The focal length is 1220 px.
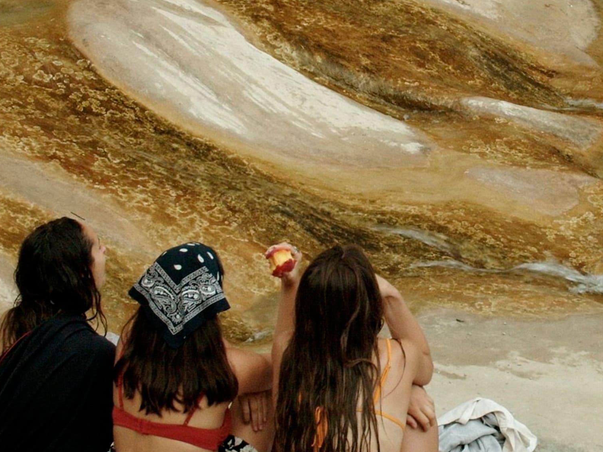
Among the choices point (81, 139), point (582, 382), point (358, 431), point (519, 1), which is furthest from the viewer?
point (519, 1)

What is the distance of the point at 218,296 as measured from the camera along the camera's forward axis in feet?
13.9

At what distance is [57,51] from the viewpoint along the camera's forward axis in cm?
994

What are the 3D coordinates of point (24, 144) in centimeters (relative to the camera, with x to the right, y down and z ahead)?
(-193, -57, 897)

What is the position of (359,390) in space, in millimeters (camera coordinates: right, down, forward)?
(201, 570, 4229)

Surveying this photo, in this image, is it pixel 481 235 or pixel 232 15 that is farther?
pixel 232 15

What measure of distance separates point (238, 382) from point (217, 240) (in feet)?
13.6

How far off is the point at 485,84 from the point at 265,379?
25.3 ft

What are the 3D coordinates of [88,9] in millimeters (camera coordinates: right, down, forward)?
(-1713, -1769, 10332)

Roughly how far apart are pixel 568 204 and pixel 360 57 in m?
2.83

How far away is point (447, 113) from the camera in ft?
36.1

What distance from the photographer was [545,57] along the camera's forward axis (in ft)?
42.7

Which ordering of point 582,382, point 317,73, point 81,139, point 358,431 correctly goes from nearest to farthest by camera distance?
point 358,431, point 582,382, point 81,139, point 317,73

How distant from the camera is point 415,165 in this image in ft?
32.9

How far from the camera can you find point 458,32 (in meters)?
12.6

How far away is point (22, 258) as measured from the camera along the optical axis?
456cm

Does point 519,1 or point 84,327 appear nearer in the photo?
point 84,327

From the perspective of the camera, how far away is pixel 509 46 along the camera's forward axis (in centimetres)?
1303

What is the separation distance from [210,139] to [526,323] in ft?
10.1

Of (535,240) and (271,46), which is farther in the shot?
(271,46)

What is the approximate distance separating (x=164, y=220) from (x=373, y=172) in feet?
6.65

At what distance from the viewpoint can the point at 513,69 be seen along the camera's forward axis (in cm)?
1249

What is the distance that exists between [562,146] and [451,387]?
4491 mm
